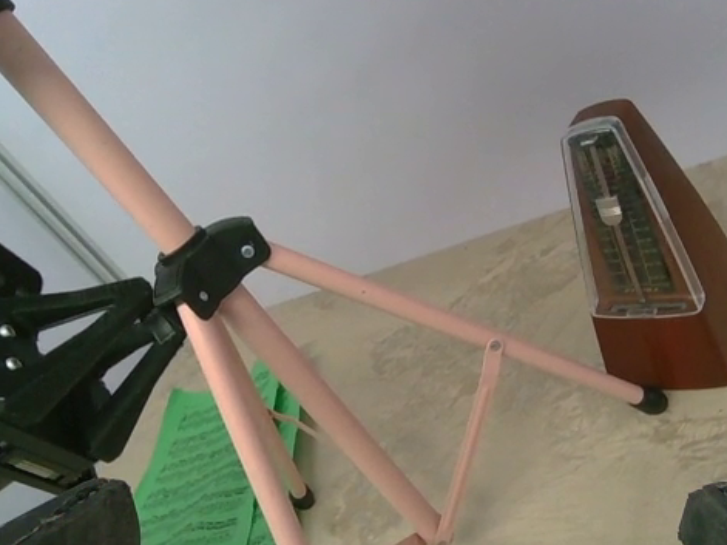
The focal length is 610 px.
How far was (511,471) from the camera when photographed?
1.461 ft

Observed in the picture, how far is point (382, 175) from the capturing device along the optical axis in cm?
75.1

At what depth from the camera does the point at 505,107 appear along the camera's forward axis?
25.64 inches

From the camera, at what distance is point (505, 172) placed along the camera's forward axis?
2.290 feet

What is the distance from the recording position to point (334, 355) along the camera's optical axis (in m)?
0.730

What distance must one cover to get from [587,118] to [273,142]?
1.547 feet

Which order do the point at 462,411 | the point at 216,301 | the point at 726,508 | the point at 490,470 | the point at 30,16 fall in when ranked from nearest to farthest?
the point at 726,508 → the point at 216,301 → the point at 490,470 → the point at 462,411 → the point at 30,16

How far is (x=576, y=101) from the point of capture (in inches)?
24.61

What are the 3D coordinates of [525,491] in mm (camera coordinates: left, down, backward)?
(-118, 160, -424)

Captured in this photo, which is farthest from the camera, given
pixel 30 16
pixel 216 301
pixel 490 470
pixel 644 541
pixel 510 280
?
pixel 30 16

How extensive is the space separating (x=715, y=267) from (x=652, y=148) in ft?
0.332

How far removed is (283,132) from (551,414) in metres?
0.473

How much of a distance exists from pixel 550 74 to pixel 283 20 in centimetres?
28.9

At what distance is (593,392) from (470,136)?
339mm

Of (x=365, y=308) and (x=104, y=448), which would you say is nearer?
(x=104, y=448)

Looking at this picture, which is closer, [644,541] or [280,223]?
[644,541]

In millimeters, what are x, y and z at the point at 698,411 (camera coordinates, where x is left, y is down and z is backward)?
(-231, 96, -396)

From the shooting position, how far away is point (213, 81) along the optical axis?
740 mm

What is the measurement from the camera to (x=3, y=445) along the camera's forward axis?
0.273m

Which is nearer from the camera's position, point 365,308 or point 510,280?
point 510,280

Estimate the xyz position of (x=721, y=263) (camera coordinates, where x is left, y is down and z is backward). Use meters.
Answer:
(-0.251, -0.007, -0.407)

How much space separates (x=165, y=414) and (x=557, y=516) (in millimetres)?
584

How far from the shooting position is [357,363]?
2.257 feet
